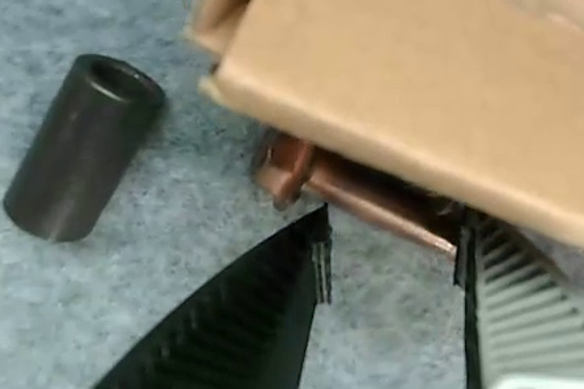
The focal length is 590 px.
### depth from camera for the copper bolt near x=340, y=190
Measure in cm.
The depth is 12.2 centimetres.

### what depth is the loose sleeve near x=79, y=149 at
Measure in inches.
About 4.3 inches from the camera.

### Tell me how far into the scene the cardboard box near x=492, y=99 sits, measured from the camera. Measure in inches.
About 3.3 inches.

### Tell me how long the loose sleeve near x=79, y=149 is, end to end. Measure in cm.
It's about 3.7 centimetres long.

